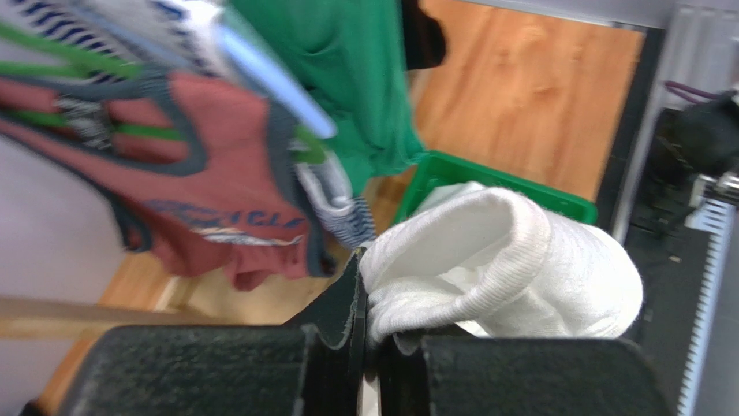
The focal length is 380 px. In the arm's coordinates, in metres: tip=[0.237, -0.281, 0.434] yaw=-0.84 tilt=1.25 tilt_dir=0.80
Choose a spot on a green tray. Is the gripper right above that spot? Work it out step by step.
Green tray: at (445, 169)
Spot straight below the gripper: (433, 329)
Error right in the picture ≈ 0.031 m
Error up in the picture ≈ 0.230 m
Picture right, in the arm's axes = (cos(yaw), sin(yaw)) = (cos(-0.84), sin(-0.84)) = (0.667, -0.745)
Picture up, in the arm's axes = (-sin(yaw), cos(yaw)) = (0.745, 0.667)
Move = error right × picture right + error up × picture up = 0.031 × (0.667, -0.745) + 0.230 × (0.745, 0.667) = (0.192, 0.130) m
Goal = tip + move = (0.237, -0.281) + (0.192, 0.130) = (0.429, -0.151) m
Length of the move = √(0.192² + 0.130²) = 0.232 m
Lined up (within 0.02 m)? 0.232 ≥ 0.02, so no
